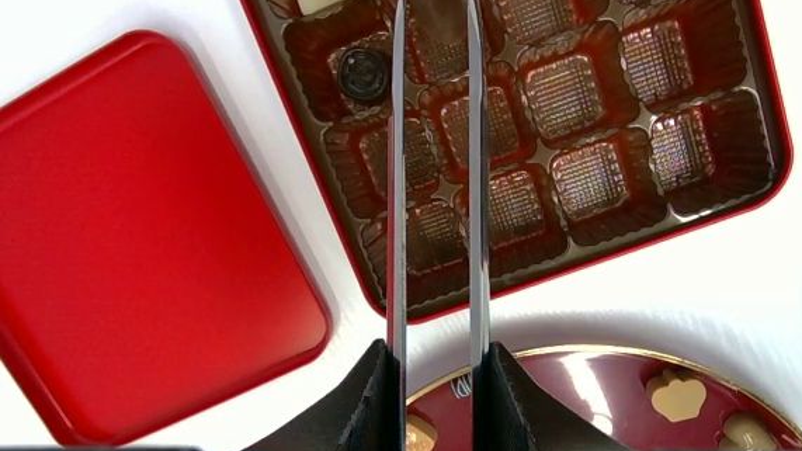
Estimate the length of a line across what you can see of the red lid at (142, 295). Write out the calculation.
Actual size ≈ 19.1 cm
Edge pixels: (34, 90), (202, 408)
Size in the image = sqrt((202 - 34)^2 + (408 - 90)^2) = 360 px
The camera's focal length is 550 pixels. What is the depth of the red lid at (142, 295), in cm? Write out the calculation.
Distance = focal length * actual size / size in the image = 550 * 19.1 / 360 = 29.2 cm
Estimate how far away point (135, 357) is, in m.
0.319
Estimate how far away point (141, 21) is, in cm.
27.2
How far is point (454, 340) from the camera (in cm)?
30.2
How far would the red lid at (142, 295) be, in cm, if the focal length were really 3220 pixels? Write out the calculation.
Distance = focal length * actual size / size in the image = 3220 * 19.1 / 360 = 170.8 cm
